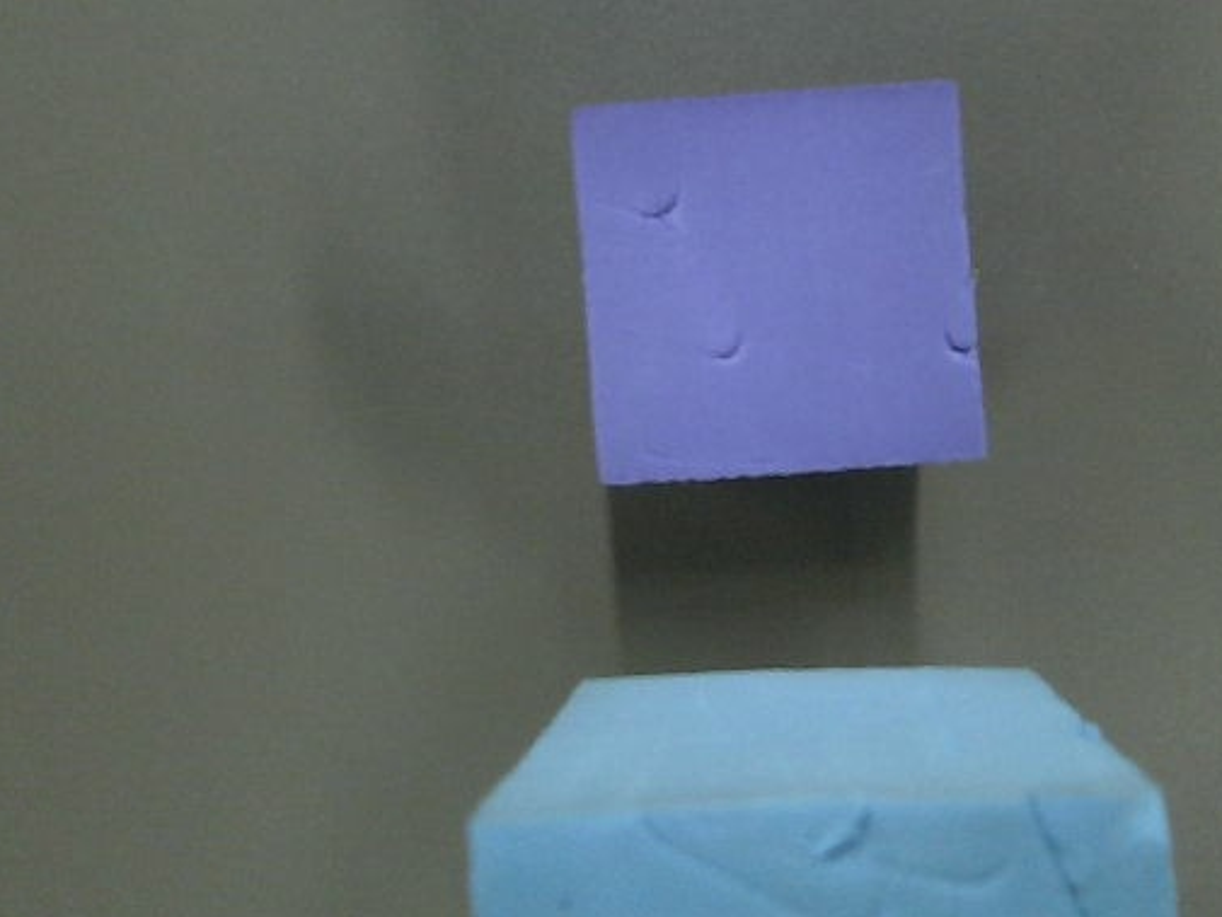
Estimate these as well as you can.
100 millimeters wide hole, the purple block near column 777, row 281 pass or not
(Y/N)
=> Y
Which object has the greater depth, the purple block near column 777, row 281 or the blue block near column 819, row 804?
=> purple block
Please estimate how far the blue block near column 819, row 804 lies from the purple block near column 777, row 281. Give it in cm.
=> 8.1
